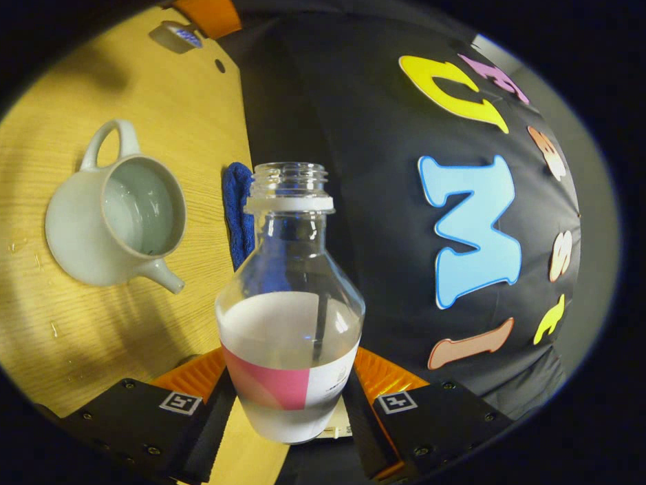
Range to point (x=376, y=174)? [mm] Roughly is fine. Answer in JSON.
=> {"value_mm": 393}
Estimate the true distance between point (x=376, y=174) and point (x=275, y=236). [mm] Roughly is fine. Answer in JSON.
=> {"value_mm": 365}
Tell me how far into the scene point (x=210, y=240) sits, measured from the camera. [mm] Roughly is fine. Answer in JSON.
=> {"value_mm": 238}
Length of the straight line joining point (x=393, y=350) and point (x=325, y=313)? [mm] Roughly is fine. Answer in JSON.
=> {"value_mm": 478}
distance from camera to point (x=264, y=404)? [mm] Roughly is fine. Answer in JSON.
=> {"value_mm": 77}
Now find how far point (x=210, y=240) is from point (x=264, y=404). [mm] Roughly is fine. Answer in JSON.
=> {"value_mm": 217}
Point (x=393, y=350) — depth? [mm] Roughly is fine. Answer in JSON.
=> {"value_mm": 440}
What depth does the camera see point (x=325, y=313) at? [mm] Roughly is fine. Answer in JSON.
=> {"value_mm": 75}
